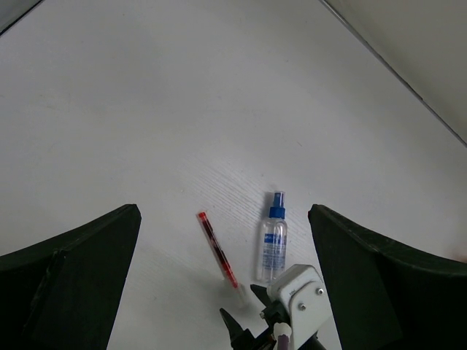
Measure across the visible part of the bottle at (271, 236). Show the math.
True size ≈ 3.8 cm
Endpoints: (261, 236), (286, 238)
Apparent size = √((286 − 261)² + (238 − 236)²) = 25 px
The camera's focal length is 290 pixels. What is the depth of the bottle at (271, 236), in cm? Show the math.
Depth = focal length × true size / apparent size = 290 × 3.8 / 25 = 44.1 cm
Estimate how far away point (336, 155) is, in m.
0.493
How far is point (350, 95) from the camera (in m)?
0.526
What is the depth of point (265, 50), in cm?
47.0
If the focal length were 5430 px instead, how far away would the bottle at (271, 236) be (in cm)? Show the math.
Depth = focal length × true size / apparent size = 5430 × 3.8 / 25 = 825.4 cm
